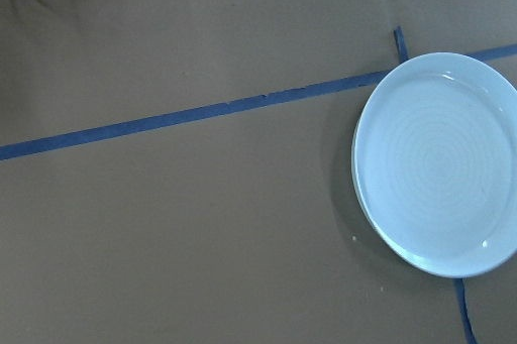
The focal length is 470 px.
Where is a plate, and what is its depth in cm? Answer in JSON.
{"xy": [434, 161], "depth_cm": 40.1}
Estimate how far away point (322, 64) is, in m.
0.385
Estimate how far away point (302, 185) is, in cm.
37.5
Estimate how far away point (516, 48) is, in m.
0.435
